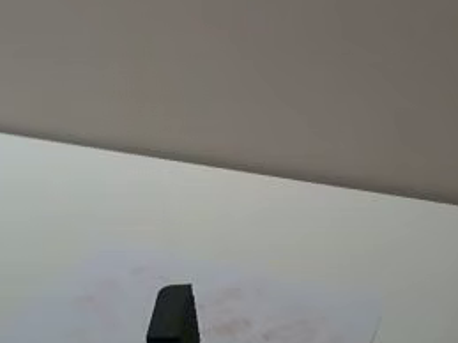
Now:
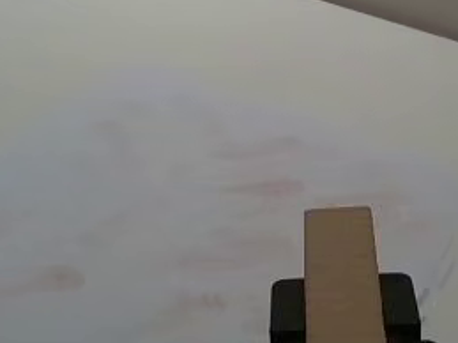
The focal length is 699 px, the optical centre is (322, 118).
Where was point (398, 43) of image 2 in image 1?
[305, 197]
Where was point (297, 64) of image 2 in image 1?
[228, 226]
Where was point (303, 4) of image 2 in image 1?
[225, 176]
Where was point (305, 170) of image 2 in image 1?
[246, 309]
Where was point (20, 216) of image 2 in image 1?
out of view
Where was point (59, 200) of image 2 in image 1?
out of view
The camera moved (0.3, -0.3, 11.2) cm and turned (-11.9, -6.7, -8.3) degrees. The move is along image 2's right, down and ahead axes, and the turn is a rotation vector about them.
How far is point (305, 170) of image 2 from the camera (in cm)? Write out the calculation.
Match in image 1: (246, 309)
Lens distortion: small
With the camera's turn undone = (246, 309) rotated by (11.9, 6.7, 8.3) degrees = (314, 152)
Disparity in y = 152 − 170 = -18 px
Pixels from centre = 152 − 118 = 34 px
Depth = (focal length × move down − pixels from centre × move ahead) / disparity = (699 × (-0.3) − 34 × 11.2) / (-18) = (-209.7 − 380.8) / (-18) = -590.5 / (-18) = 32.8 cm
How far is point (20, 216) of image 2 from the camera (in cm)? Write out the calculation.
Match in image 1: out of view, so can't triangulate
Depth ≈ 29.1 cm
